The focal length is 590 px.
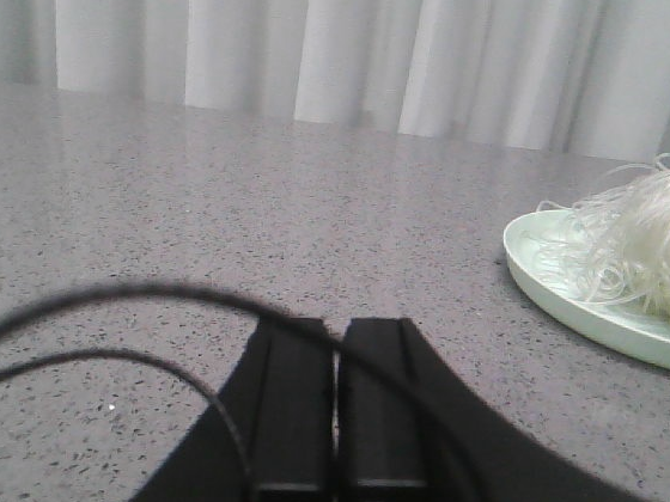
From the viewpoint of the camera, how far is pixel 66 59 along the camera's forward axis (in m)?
0.690

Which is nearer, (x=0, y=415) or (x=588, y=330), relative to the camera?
(x=0, y=415)

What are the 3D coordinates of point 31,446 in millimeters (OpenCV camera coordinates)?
(-103, 66, 205)

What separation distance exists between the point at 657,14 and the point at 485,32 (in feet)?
0.597

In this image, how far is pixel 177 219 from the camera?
1.278ft

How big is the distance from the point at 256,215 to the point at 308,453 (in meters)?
0.337

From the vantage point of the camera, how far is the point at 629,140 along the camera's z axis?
682mm

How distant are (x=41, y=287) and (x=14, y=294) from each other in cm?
1.2

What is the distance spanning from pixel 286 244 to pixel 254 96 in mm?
395

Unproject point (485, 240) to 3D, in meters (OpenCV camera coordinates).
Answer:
(0.106, -0.007, 0.416)

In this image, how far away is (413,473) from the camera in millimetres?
80

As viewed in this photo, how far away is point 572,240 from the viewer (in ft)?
1.378

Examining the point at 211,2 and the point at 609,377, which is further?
the point at 211,2

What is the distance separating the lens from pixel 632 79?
0.658 meters

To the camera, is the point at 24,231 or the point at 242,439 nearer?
the point at 242,439

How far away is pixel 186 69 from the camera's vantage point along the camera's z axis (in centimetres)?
67.0

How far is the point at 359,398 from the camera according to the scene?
0.094m

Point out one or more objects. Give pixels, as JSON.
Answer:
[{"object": "black cable", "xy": [101, 294]}, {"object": "plate", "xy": [555, 279]}]
